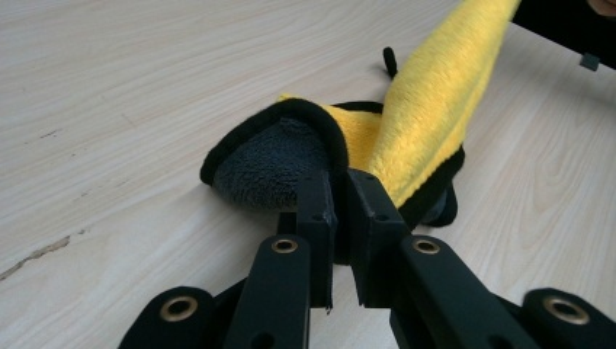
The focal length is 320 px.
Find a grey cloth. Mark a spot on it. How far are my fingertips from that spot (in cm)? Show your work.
Where the fingertips would meet: at (334, 195), depth: about 11.4 cm
Grey cloth: at (284, 154), depth: about 15.1 cm
Forward = object depth - fingertip depth = 15.1 - 11.4 = 3.7 cm
Right of the fingertips: about -2.1 cm
Down from the fingertips: about -1.7 cm
Total distance = sqrt(forward^2 + right^2 + down^2) = sqrt(3.7^2 + (-2.1)^2 + (-1.7)^2) = 4.6 cm
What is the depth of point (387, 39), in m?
0.373
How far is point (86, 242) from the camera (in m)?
0.167
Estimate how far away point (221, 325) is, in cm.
6.2
